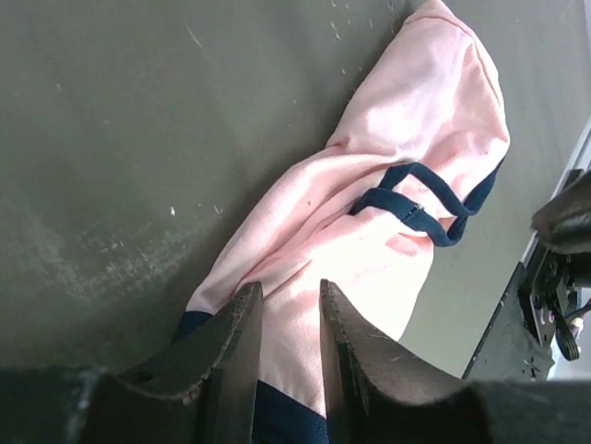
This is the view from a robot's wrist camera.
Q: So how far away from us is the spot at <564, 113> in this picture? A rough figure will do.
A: 451 millimetres
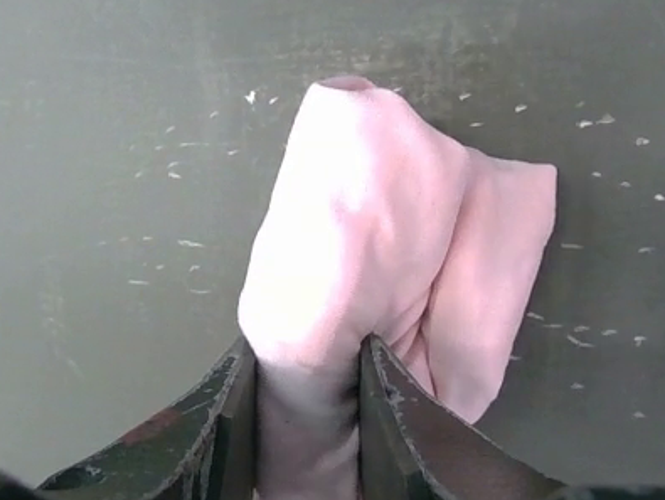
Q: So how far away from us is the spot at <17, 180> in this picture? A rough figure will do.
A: 186 millimetres
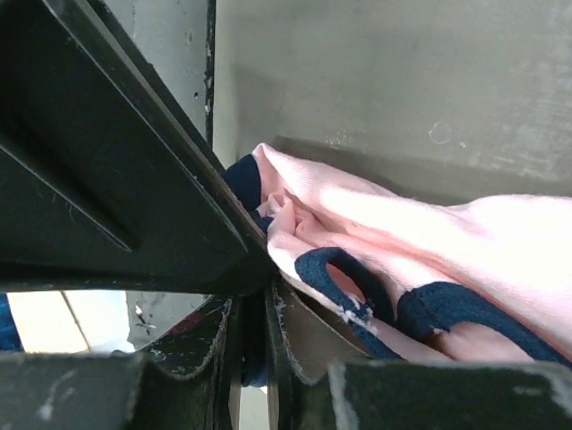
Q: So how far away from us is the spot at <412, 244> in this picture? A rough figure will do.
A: 100 millimetres
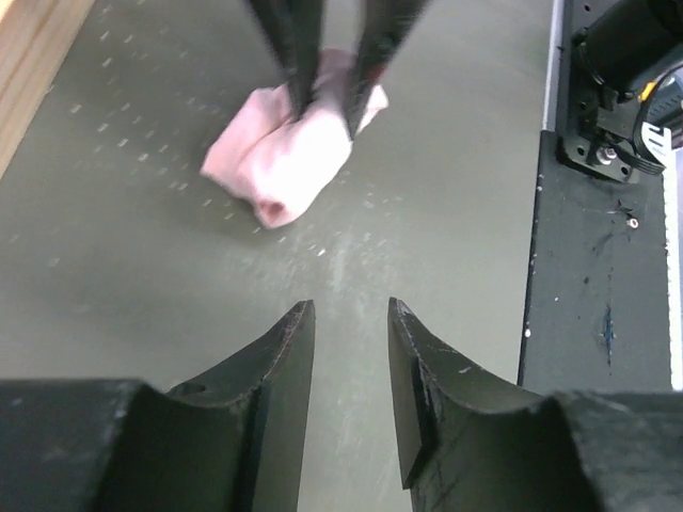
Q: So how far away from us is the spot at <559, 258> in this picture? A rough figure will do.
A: 276 millimetres
